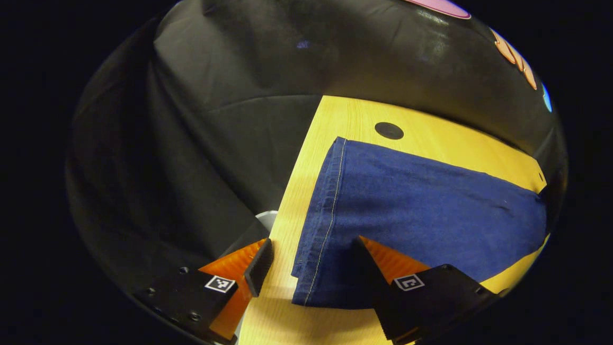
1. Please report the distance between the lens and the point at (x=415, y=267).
7.2 cm from the camera.
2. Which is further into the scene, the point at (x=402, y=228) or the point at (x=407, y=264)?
I think the point at (x=402, y=228).
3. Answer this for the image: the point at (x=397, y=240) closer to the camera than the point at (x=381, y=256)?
No
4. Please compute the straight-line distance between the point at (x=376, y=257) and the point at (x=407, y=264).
Roughly 2.3 cm in a straight line.
